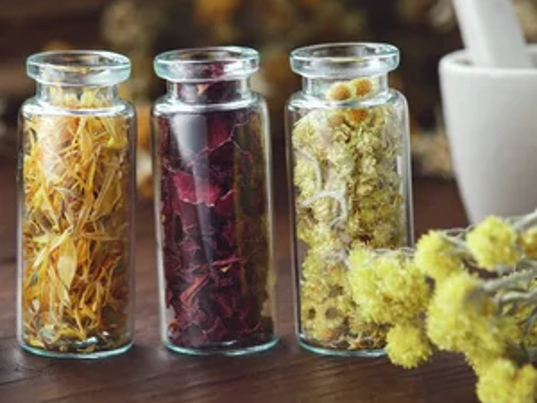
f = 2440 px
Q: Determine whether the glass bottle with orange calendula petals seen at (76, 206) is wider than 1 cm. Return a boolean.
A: true
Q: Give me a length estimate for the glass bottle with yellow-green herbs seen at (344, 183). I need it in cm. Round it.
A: Roughly 7 cm at its longest.
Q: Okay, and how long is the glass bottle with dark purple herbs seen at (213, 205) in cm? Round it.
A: around 7 cm
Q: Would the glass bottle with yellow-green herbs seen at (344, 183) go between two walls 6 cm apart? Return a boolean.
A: true
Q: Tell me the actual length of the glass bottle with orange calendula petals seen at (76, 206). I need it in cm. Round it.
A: Approximately 7 cm.
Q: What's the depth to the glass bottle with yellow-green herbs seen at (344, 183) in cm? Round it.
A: About 53 cm from the camera.
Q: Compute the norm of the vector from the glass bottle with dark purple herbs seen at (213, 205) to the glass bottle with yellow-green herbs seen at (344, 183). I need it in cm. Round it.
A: Approximately 3 cm.
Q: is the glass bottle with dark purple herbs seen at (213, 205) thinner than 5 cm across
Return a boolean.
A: true
